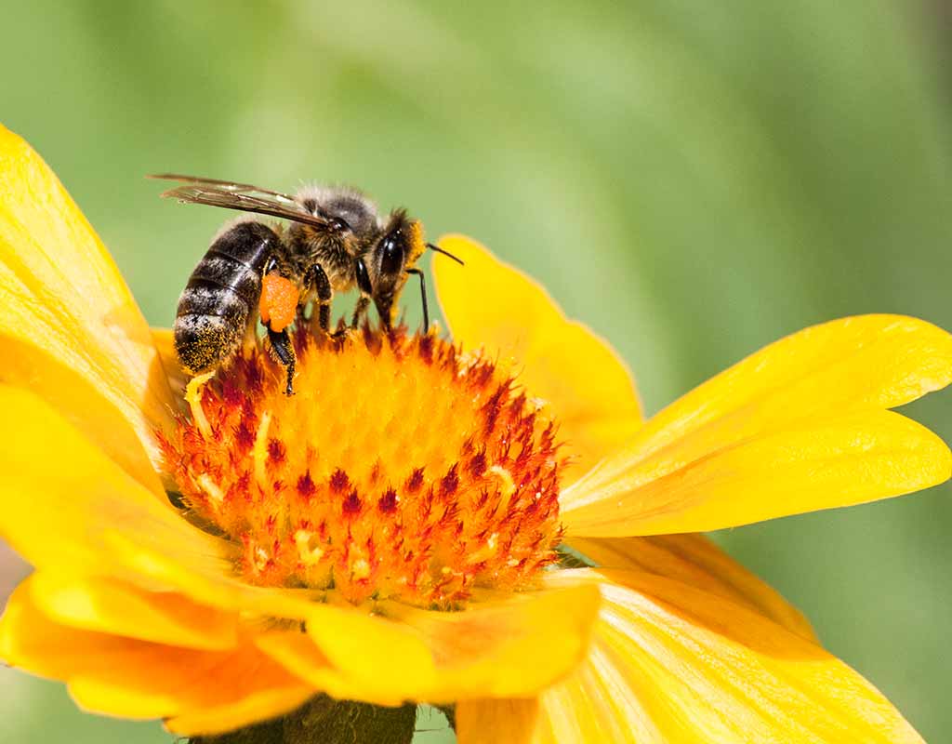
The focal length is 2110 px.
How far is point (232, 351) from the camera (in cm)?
9.9
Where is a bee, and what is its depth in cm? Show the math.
Pixel: (288, 268)
Edge pixels: (183, 294), (420, 233)
Span in pixels = √((420 - 183)² + (294 - 233)²) = 245 px
Actual span ≈ 1.2 cm
Depth = focal length × actual span / span in pixels = 2110 × 1.2 / 245 = 10.3 cm
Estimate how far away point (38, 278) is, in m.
0.095
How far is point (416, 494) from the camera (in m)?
0.093
